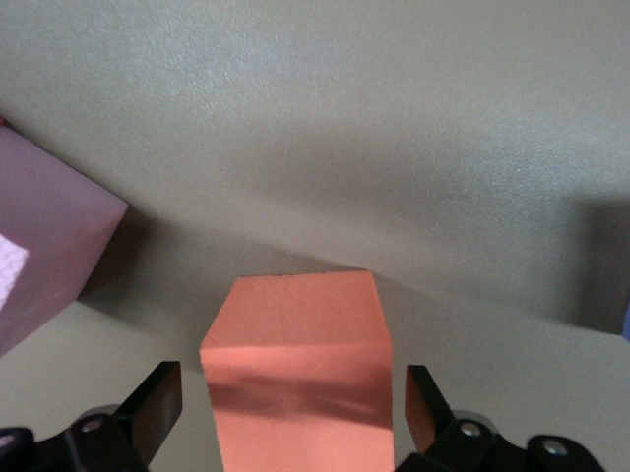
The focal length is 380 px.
The sideways correction needed to align the end effector with the pink block at pixel [296, 348] is 0.4 cm right.
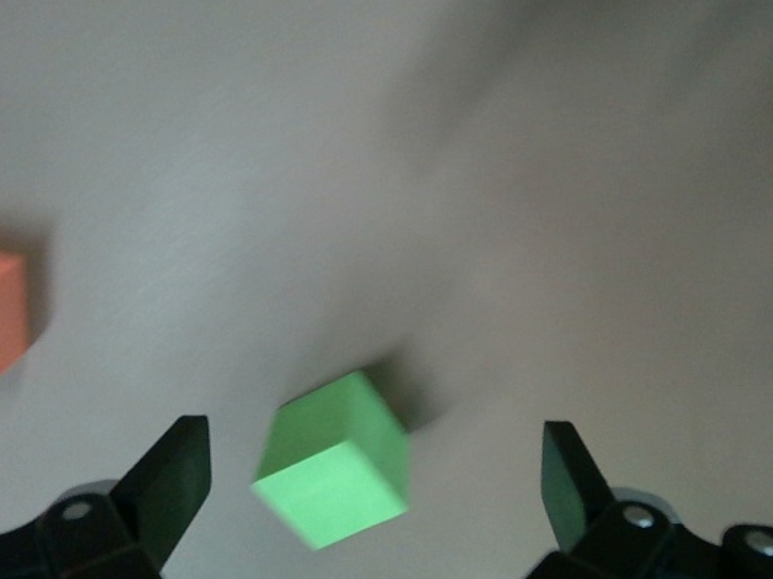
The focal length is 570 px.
The sideways correction needed to align the end effector with the green block is 3.3 cm left.
